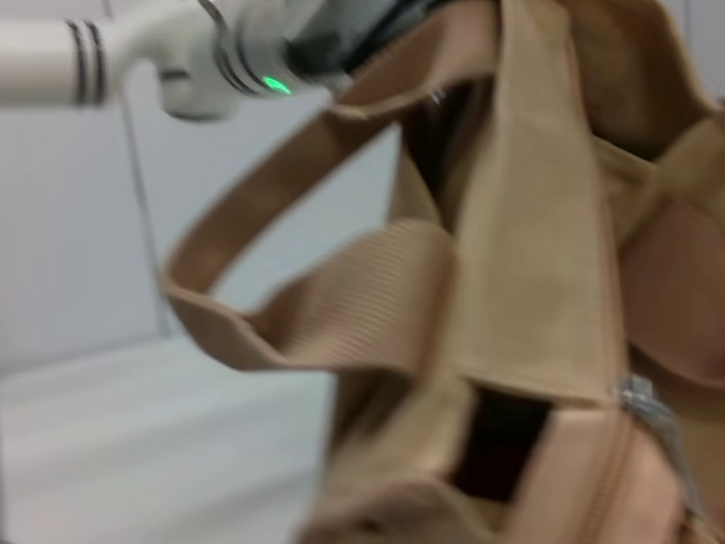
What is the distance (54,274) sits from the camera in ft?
2.993

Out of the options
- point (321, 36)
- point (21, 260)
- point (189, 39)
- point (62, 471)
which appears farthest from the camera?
point (21, 260)

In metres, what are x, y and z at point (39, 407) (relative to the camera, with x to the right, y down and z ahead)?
(-0.324, 0.136, 0.811)

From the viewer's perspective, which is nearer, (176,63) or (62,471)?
(176,63)

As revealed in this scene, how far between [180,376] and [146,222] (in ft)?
0.670

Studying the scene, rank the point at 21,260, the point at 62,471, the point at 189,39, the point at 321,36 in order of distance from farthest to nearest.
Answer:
1. the point at 21,260
2. the point at 62,471
3. the point at 189,39
4. the point at 321,36

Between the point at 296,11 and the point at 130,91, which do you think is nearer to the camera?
the point at 296,11

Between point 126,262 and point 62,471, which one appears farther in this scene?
point 126,262

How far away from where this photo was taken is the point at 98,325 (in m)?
0.944

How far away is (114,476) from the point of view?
0.656 m

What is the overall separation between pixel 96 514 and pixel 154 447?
10.5 cm

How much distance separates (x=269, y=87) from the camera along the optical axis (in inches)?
16.54

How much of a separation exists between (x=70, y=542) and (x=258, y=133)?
561 millimetres

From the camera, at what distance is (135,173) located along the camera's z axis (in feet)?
3.051

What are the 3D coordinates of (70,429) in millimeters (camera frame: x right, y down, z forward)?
(-273, 147, 755)

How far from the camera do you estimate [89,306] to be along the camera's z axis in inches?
36.84

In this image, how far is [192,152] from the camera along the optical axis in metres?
0.955

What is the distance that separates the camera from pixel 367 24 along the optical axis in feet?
1.101

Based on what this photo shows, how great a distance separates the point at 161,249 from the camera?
3.147 ft

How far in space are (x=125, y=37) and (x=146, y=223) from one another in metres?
0.453

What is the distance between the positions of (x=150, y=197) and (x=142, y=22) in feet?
1.468

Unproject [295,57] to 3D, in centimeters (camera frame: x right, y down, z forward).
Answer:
(-3.2, -10.2, 37.7)

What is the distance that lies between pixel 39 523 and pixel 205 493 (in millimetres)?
118
